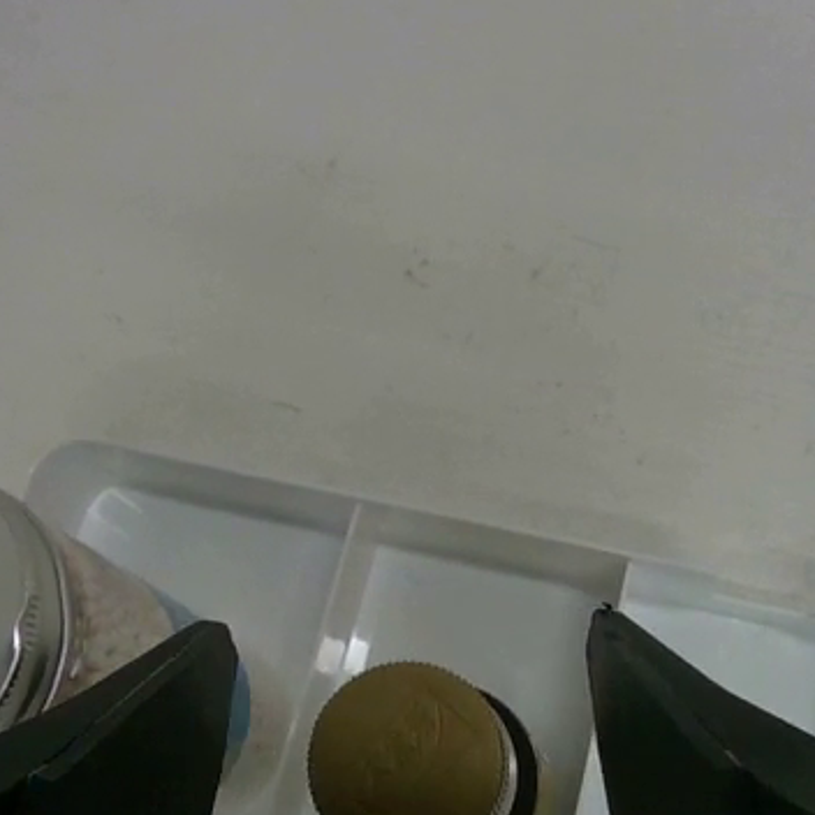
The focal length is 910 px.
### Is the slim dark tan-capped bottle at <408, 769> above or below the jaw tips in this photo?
below

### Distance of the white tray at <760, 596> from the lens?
10.9 inches

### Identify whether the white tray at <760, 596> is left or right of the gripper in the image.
right

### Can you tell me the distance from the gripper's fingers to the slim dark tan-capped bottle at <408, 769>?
1.1 inches

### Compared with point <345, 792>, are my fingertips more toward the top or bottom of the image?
top

